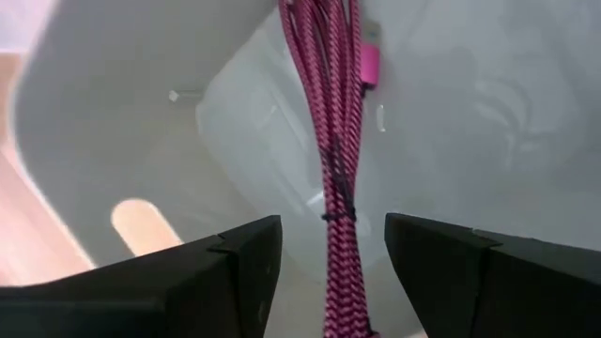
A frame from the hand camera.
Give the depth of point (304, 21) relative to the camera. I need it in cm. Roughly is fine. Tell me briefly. Around 12 centimeters.
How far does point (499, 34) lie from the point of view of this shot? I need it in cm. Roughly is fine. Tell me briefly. About 12 centimeters.
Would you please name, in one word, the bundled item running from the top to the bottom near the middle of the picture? Cord
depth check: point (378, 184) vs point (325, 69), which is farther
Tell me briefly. I think point (378, 184).
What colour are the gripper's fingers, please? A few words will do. Black
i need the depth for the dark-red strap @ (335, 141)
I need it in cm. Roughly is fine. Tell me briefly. Maybe 10 centimeters.
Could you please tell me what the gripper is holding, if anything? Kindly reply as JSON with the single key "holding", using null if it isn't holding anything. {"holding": null}
